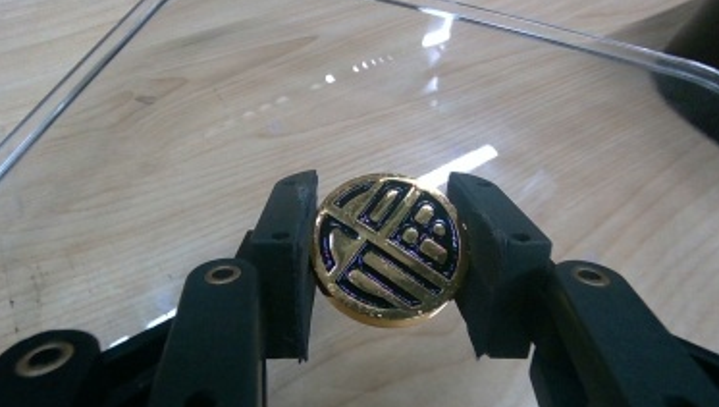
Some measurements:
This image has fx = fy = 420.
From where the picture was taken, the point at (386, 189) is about 10.1 cm away.
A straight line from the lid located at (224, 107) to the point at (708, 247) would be 21.1 cm long.
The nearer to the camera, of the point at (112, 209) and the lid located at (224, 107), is the point at (112, 209).
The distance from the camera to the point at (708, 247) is 16.9 cm.
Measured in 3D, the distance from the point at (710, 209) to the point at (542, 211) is 7.3 cm.
